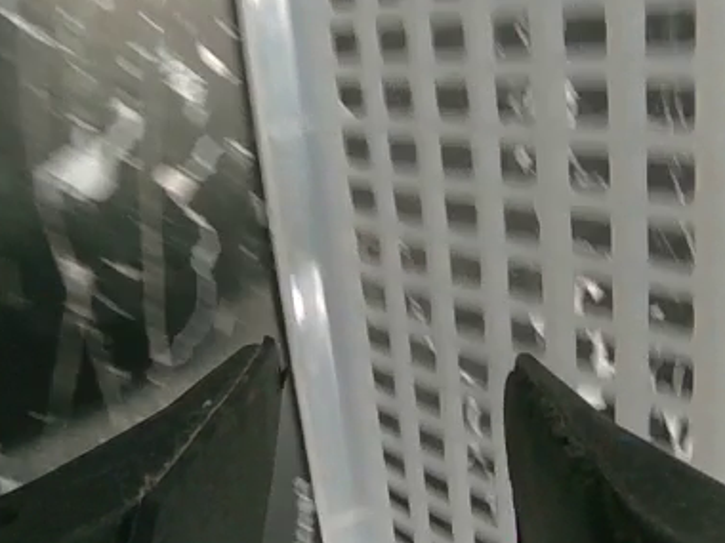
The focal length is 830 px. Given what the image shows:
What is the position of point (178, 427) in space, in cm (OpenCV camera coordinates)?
(-2.2, 1.9, 10.3)

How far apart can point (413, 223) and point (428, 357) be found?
3.0cm

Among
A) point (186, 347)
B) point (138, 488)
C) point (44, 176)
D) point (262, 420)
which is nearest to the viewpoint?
point (138, 488)

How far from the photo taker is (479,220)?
0.160 metres

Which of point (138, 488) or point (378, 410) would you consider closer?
point (138, 488)

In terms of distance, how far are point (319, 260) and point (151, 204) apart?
0.039 metres

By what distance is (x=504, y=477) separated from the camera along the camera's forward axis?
17.8 cm

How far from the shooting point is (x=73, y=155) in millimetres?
163

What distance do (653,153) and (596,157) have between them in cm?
1.0

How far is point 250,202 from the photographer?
0.181 m

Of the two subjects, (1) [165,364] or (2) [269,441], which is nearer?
(2) [269,441]

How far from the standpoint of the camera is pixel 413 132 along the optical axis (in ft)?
0.538

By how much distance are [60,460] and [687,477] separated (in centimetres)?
13.4

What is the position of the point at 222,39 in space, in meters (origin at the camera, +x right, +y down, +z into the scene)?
(-0.029, -0.048, 0.170)

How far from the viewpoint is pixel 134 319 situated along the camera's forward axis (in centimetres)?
17.6

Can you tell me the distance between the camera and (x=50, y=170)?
0.531 ft

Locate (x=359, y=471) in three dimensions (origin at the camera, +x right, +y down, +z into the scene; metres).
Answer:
(0.000, 0.050, 0.205)

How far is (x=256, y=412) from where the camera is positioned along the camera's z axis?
12.9cm

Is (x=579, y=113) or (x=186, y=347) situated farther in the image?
(x=186, y=347)

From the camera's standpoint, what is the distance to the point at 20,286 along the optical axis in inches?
6.46

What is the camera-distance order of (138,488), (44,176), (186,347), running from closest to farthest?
(138,488)
(44,176)
(186,347)

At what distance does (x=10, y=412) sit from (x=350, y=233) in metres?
0.079

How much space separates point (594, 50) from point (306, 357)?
0.097m
